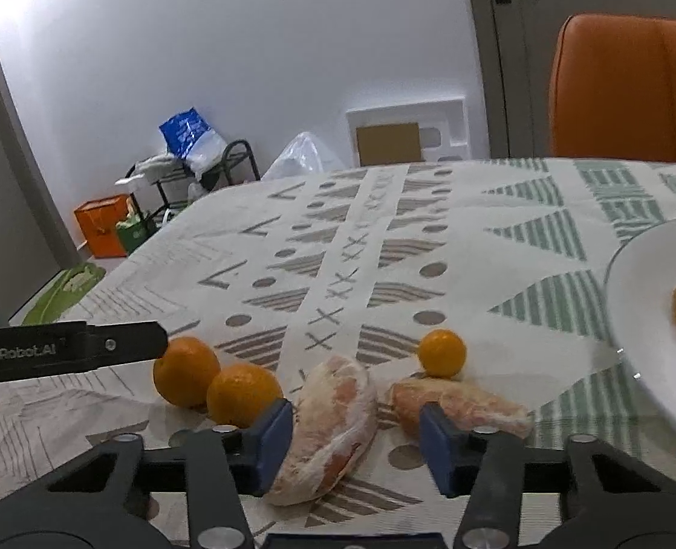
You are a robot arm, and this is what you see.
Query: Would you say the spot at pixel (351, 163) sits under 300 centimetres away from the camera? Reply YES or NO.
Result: YES
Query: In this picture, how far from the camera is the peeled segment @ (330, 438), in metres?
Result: Approximately 0.189 metres.
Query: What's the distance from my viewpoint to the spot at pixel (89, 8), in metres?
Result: Estimated at 1.676 metres.
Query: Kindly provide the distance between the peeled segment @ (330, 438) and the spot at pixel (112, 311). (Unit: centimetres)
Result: It comes to 26.6 centimetres.
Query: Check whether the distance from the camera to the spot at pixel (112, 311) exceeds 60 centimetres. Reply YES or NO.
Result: NO
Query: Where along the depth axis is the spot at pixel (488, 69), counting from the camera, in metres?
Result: That's 1.403 metres.
